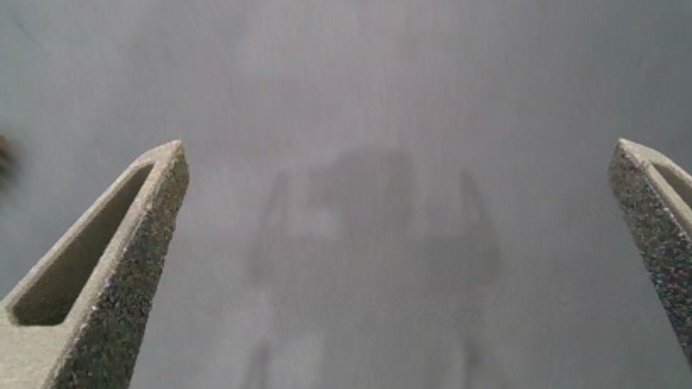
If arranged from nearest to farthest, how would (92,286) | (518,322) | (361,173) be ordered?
(92,286) → (518,322) → (361,173)

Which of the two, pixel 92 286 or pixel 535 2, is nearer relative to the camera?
pixel 92 286

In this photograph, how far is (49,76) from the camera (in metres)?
0.332

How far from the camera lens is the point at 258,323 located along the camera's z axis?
0.280m

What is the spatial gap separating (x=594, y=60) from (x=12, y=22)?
0.373 m

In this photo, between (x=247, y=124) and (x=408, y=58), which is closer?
(x=247, y=124)

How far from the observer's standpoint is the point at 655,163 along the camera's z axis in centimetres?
11.1

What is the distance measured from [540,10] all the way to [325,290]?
0.773 feet

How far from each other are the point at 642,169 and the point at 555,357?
0.194 metres

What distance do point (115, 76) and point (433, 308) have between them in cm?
23.2

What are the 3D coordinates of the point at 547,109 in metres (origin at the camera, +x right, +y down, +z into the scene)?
(0.123, -0.052, 0.334)

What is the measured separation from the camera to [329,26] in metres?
0.353

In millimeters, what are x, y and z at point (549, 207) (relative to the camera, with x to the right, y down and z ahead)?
(114, 7, 309)

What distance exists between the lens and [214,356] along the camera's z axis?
0.274 meters

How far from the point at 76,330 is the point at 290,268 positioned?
217 millimetres

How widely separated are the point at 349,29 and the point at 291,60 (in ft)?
0.143

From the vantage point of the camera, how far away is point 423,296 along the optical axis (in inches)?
11.34

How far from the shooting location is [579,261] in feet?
0.978

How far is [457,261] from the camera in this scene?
296 millimetres

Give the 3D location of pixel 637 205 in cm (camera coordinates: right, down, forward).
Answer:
(6.1, 0.2, 11.4)

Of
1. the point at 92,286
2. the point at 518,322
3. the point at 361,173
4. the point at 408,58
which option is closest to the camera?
the point at 92,286

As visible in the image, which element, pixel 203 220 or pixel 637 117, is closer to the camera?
pixel 203 220

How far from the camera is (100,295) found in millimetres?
82
